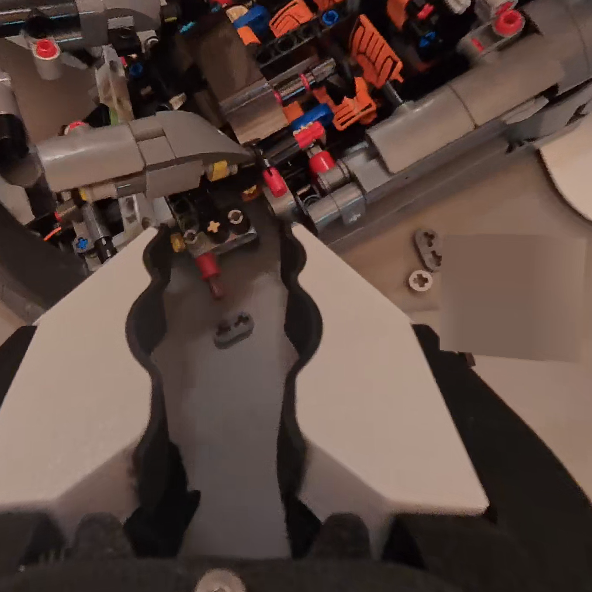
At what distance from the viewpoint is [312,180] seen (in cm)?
14.5

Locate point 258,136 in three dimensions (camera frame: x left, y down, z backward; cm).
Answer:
(1.2, -4.8, -13.7)

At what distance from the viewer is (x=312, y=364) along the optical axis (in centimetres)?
8.6

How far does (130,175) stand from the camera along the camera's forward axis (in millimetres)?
116

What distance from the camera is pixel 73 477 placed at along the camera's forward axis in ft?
0.205

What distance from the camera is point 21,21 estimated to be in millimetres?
118

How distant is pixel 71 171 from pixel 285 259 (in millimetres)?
59

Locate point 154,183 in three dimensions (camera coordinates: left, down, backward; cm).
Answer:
(3.9, -3.0, -12.0)

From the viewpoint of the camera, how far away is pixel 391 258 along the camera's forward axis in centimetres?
17.5

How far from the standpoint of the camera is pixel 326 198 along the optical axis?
0.455 ft

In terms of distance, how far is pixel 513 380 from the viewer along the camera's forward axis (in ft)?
0.539

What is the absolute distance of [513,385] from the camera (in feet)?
0.538

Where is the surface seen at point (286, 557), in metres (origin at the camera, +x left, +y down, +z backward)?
(0.005, 0.083, -0.157)
